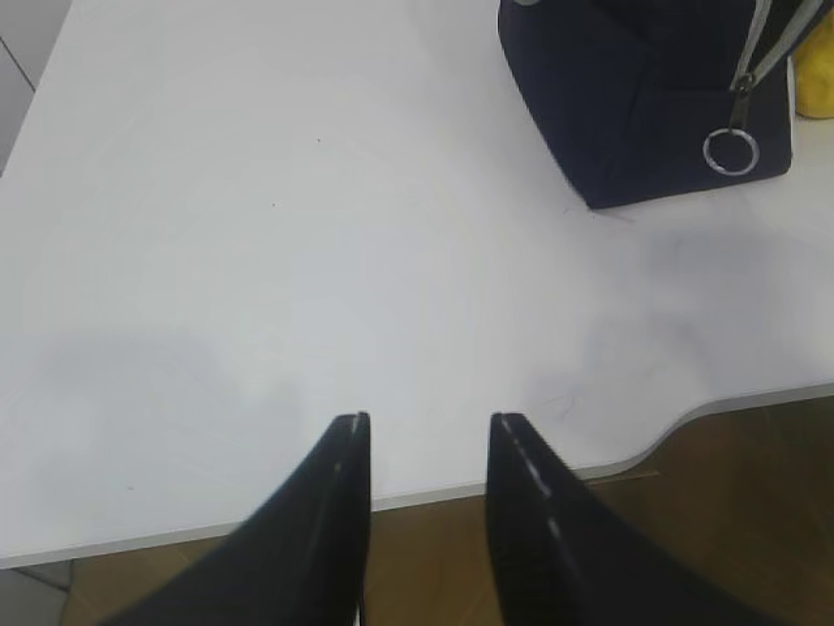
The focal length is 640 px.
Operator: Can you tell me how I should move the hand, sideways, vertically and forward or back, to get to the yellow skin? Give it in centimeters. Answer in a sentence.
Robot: 24.1cm to the right, 6.9cm up and 32.8cm forward to get there.
